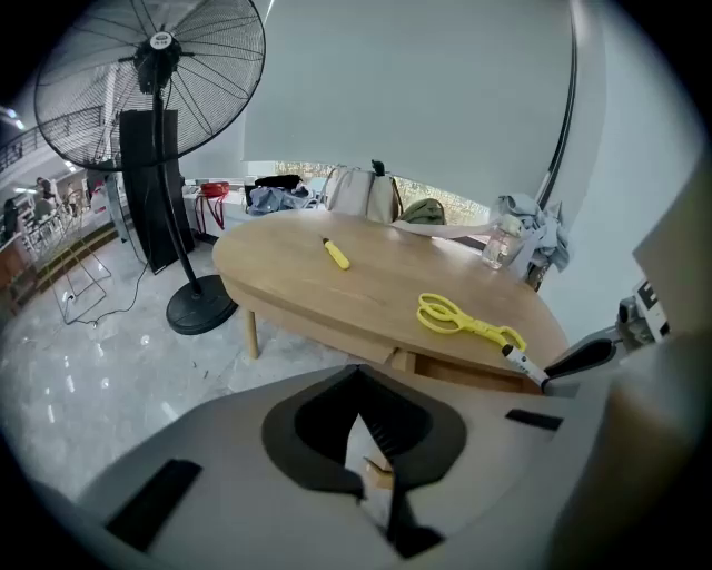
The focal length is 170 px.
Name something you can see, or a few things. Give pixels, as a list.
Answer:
- standing fan (155, 67)

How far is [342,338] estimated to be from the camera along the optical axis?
0.30 m

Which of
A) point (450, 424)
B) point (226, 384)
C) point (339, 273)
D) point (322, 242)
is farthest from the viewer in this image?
point (226, 384)

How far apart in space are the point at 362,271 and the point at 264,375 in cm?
52.7

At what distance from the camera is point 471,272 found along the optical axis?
1.391 ft

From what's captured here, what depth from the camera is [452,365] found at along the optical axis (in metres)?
0.29

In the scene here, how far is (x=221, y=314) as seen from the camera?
644 millimetres

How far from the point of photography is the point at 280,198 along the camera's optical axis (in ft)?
2.35

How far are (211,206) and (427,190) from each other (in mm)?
1367

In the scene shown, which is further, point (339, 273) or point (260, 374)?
point (260, 374)

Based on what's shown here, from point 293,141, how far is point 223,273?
889 millimetres

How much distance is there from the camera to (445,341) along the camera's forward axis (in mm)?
222

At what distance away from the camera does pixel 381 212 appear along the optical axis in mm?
620

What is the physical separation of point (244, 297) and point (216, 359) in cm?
43.1

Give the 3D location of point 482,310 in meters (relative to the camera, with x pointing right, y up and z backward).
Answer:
(0.258, -0.051, -0.294)

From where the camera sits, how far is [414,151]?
0.64 m

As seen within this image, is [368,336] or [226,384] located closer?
[368,336]

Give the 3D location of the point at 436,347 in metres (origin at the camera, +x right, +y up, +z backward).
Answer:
(0.111, -0.086, -0.211)
